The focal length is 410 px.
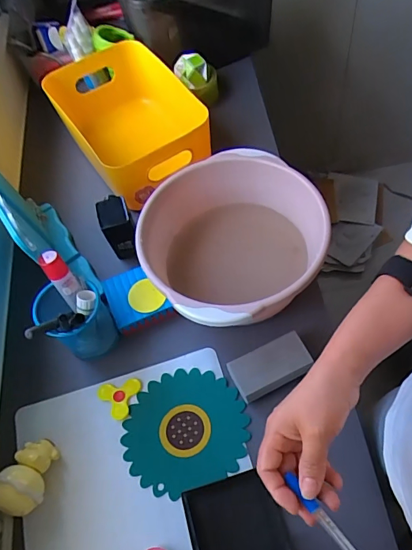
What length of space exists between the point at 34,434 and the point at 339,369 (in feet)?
1.41

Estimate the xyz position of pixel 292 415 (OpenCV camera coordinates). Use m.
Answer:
(0.078, 0.127, 0.355)

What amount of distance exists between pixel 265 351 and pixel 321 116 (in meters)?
1.16

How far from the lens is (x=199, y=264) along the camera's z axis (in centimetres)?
71.2

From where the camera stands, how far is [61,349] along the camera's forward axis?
0.65 metres

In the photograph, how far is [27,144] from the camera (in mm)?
962

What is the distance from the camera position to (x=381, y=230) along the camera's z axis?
4.840 feet

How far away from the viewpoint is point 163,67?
30.36 inches

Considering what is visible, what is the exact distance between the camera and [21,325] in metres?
0.65

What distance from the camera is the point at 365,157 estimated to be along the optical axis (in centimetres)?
170.0

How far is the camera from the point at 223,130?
0.89m

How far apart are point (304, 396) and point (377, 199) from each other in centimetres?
137.1

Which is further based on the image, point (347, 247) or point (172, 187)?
point (347, 247)

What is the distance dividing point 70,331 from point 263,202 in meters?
0.36

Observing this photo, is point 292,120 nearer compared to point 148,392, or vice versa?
point 148,392

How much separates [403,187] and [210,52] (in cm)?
96.4

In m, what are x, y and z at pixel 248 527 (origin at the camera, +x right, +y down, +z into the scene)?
(0.050, 0.308, 0.470)

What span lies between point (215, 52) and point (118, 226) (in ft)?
1.82

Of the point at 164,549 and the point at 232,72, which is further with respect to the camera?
the point at 232,72

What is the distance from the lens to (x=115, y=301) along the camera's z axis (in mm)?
643

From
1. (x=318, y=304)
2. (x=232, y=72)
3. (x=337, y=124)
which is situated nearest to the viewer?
(x=318, y=304)

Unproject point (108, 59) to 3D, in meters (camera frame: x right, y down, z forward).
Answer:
(-0.176, -0.392, 0.832)

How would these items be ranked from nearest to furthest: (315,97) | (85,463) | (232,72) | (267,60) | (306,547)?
(306,547) < (85,463) < (232,72) < (267,60) < (315,97)
